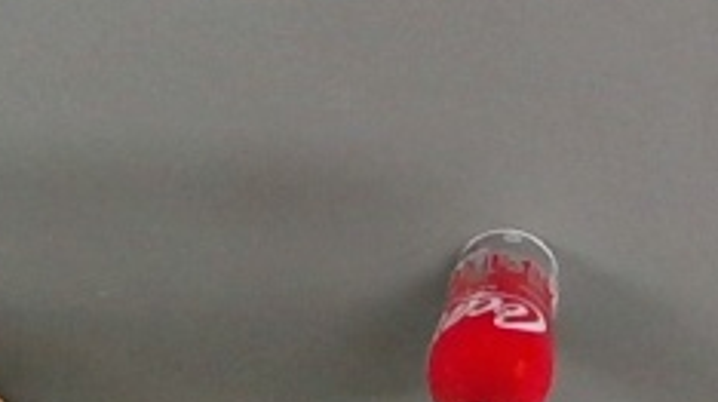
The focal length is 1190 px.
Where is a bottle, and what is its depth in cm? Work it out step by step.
Position in the image: (489, 360)
Opposite edges: (427, 363), (550, 369)
Apparent size = sqrt((550 - 427)**2 + (369 - 363)**2) = 123 px
True size ~ 4.9 cm
Depth = focal length * true size / apparent size = 1190 * 4.9 / 123 = 47.4 cm
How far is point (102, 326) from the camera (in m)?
0.606
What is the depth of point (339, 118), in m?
0.567
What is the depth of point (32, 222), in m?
0.591
